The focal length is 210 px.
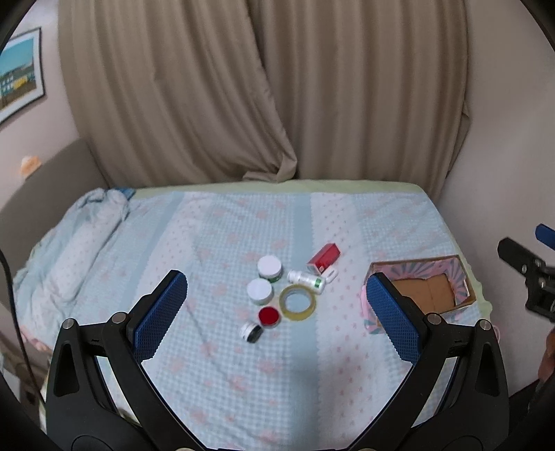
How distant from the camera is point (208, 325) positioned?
511 millimetres

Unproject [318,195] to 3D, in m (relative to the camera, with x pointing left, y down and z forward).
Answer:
(-0.174, -0.076, 0.900)

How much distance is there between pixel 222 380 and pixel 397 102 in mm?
1175

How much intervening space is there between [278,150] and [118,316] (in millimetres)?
926

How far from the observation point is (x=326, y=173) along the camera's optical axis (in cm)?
103.9

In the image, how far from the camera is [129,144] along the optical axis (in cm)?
93.7

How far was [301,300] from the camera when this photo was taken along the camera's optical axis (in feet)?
1.858

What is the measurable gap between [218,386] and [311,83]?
1064mm

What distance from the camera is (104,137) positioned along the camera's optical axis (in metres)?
0.896

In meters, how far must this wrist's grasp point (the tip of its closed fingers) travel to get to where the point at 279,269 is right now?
0.493

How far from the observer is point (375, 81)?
0.723m

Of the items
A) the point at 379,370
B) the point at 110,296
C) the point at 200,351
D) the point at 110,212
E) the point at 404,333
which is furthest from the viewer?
the point at 110,212

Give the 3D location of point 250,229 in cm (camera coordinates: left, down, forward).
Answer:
(10.2, 6.0, 79.4)

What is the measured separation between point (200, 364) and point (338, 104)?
3.452ft

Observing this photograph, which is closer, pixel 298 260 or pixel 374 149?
pixel 298 260

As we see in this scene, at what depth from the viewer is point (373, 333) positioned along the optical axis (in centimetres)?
45.6

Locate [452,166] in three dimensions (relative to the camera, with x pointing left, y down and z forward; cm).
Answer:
(-89.3, -23.6, 79.5)

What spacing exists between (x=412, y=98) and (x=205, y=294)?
114.9 centimetres

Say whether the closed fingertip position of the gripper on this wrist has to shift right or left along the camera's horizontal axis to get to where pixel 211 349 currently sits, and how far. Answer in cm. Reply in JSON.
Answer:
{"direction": "left", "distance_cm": 17.4}

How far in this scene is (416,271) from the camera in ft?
1.699

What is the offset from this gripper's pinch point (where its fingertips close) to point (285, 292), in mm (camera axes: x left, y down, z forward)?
(-24, 187, 433)

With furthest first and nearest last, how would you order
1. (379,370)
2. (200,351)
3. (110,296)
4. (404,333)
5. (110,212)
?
(110,212)
(110,296)
(200,351)
(379,370)
(404,333)

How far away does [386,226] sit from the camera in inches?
28.84

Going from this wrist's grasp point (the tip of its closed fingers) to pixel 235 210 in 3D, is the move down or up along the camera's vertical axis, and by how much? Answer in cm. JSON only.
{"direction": "up", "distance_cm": 4.6}

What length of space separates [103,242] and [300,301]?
0.915 metres

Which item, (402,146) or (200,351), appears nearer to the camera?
(200,351)

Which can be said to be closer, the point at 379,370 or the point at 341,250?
the point at 379,370
